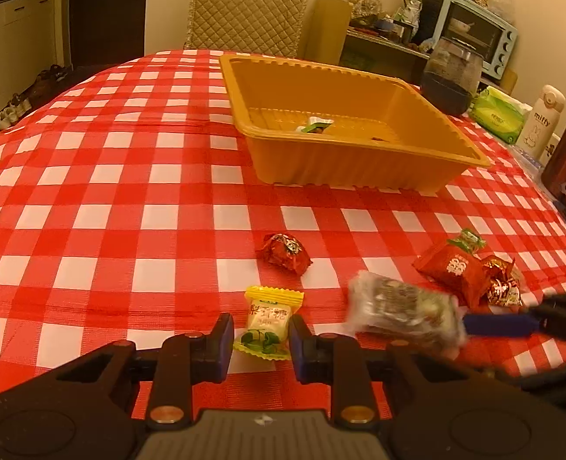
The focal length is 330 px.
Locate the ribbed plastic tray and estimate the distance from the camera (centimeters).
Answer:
(358, 166), 28.6 centimeters

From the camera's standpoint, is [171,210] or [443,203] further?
[443,203]

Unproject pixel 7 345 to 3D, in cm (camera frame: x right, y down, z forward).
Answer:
(-16.3, 6.8, 13.2)

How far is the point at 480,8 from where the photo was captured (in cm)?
94.7

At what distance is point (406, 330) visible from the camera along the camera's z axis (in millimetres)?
182

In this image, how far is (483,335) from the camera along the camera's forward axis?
179 millimetres

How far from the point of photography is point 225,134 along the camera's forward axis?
0.338 metres

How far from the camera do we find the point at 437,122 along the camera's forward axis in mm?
364

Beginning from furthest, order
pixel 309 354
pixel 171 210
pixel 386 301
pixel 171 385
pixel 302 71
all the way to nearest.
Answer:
pixel 302 71, pixel 171 210, pixel 386 301, pixel 309 354, pixel 171 385

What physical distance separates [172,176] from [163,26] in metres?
1.301

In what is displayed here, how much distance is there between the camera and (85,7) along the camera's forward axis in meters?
2.053

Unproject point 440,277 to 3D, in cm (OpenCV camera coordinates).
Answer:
(12.7, 3.7, 23.8)

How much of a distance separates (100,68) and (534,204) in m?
3.258

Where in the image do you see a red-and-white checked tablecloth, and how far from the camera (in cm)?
(105, 209), 22.9 cm

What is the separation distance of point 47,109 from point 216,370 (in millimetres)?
424

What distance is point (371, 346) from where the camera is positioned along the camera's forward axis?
190mm

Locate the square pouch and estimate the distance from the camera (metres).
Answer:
[453, 267], 0.230 metres

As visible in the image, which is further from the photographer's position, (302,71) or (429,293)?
(302,71)

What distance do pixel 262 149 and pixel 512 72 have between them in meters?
1.576

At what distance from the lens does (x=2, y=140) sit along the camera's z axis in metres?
0.273
